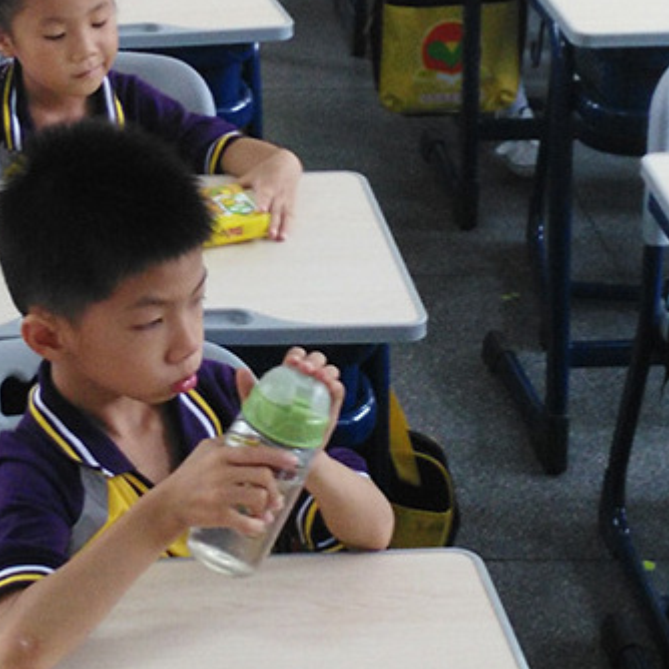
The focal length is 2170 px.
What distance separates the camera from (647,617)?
2735 millimetres

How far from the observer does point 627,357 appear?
3276 millimetres

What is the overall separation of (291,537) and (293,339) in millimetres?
344

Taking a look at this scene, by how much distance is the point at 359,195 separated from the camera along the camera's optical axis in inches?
100

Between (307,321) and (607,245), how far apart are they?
1.78m

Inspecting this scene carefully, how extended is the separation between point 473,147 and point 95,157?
7.21ft

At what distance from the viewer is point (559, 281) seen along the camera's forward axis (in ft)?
10.3

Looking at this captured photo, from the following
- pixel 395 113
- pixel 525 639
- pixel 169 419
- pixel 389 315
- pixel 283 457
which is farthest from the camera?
pixel 395 113

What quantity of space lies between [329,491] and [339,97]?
116 inches

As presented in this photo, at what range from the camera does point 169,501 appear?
158 cm

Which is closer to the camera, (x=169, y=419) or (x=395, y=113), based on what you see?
(x=169, y=419)

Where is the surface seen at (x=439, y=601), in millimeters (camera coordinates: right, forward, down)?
(84, 1743, 214)

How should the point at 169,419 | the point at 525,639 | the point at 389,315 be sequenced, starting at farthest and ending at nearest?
the point at 525,639, the point at 389,315, the point at 169,419

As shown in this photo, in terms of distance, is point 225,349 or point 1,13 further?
point 1,13

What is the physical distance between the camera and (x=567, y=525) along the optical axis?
10.1 ft

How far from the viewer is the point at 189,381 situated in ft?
5.86

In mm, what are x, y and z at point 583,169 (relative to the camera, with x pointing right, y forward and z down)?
(489, 4238, -324)

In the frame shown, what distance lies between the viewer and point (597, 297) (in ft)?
11.7

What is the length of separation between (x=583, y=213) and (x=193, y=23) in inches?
50.1

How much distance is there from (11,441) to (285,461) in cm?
32

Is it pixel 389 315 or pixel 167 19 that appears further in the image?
pixel 167 19

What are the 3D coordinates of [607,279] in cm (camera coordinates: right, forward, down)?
(48, 378, -10)

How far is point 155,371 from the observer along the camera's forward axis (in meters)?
1.71
